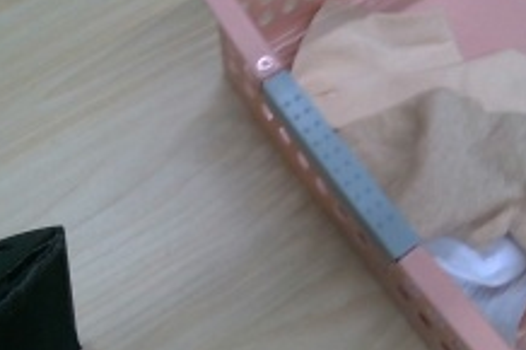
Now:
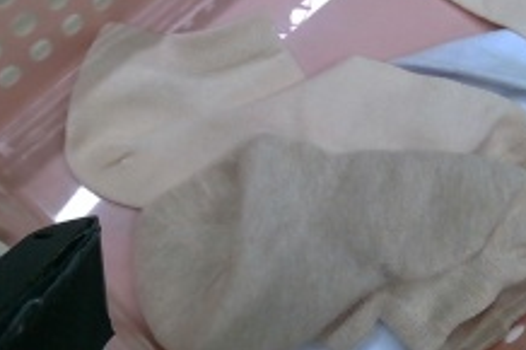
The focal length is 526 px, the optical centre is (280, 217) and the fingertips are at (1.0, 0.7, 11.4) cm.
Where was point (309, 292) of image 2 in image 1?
[469, 192]
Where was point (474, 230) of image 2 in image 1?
out of view
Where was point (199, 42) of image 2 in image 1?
[393, 22]
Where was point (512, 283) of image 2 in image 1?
out of view
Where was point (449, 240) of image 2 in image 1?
out of view
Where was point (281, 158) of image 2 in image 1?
[454, 103]
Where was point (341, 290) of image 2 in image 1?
[492, 194]
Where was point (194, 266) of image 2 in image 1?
[377, 170]
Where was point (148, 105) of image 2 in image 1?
[351, 59]
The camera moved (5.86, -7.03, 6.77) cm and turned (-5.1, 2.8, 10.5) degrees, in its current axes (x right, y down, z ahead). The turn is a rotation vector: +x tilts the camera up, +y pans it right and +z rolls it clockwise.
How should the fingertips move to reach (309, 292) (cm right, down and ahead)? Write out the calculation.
Same point in image 1: (469, 192)
Lens distortion: small
Without the rotation = (469, 192) rotated by (5.1, -2.8, -10.5) degrees = (431, 114)
Shift in y = 114 − 292 = -178 px
Pixels from centre = 114 − 217 = -103 px
Depth = (focal length × move down − pixels from centre × move ahead) ÷ shift = (526 × (-7.03) − (-103) × 6.77) ÷ (-178) = (-3697.78 − (-697.31)) ÷ (-178) = -3000.47 ÷ (-178) = 16.9 cm
Right of the camera = (x − centre x) × depth ÷ focal length = (309 − 280) × 16.9 ÷ 526 = 0.9 cm
Down from the camera = (y − centre y) × depth ÷ focal length = (292 − 217) × 16.9 ÷ 526 = 2.4 cm
From the fingertips = (right, down, depth) − fingertips = (0.9, 2.4, 16.9) − (1.0, 0.7, 11.4) = (-0.1, 1.7, 5.5) cm
Between the fingers? no
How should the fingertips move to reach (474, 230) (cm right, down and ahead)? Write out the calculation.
Same point in image 1: out of view, so can't triangulate
Depth ≈ 17.2 cm
Right of the camera = (x − centre x) × depth ÷ focal length = (474 − 280) × 17.2 ÷ 526 = 6.3 cm
Down from the camera = (y − centre y) × depth ÷ focal length = (230 − 217) × 17.2 ÷ 526 = 0.4 cm
From the fingertips = (right, down, depth) − fingertips = (6.3, 0.4, 17.2) − (1.0, 0.7, 11.4) = (5.3, -0.3, 5.8) cm
Between the fingers? no
